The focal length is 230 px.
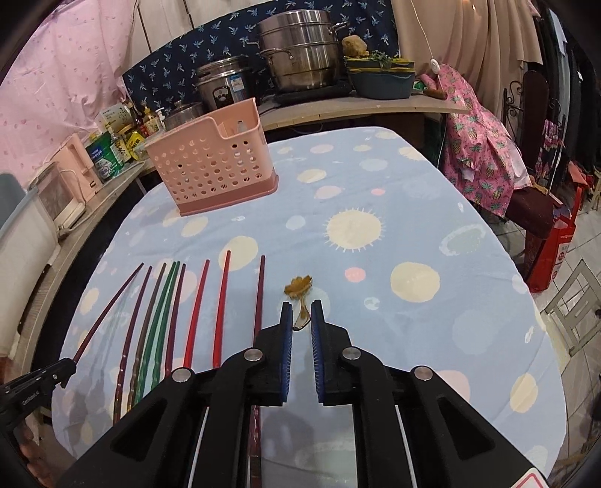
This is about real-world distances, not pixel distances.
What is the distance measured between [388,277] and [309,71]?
755mm

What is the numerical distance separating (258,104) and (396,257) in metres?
0.932

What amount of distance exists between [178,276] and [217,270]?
6.0 cm

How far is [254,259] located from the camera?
25.8 centimetres

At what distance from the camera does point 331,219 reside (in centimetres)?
27.5

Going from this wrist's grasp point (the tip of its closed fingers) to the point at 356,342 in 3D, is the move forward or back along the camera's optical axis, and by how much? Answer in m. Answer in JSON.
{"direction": "forward", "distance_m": 0.041}

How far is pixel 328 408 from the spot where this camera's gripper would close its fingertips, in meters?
0.078

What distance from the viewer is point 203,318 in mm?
217

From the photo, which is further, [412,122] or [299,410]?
[412,122]

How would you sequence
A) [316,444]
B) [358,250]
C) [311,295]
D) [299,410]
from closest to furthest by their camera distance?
[316,444] < [299,410] < [311,295] < [358,250]

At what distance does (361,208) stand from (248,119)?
0.728 ft

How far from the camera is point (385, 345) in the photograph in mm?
161

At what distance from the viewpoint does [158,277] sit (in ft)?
0.900

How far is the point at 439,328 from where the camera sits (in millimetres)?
157

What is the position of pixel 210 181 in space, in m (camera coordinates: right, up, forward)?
(-0.143, 0.111, 0.331)

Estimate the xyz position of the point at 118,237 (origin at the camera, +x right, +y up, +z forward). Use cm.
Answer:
(-41.3, 3.3, 40.3)

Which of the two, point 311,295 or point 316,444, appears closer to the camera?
point 316,444

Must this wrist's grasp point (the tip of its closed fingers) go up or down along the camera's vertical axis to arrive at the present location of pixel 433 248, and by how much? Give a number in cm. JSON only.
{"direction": "up", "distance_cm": 4.1}

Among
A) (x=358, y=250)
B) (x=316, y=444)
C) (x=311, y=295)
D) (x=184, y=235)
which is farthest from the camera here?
(x=184, y=235)

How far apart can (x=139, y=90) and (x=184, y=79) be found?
0.298 meters

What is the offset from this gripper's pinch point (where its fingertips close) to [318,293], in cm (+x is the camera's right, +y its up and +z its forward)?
(1.4, -0.1, 8.1)

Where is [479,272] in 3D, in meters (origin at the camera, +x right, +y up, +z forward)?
(0.172, -0.020, 0.178)

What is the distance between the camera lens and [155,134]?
2.452ft

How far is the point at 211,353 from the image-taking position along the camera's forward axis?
18.8 cm

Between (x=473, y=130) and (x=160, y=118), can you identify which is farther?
(x=160, y=118)

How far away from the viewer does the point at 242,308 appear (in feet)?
0.712

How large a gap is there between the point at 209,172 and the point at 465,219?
1.167 feet
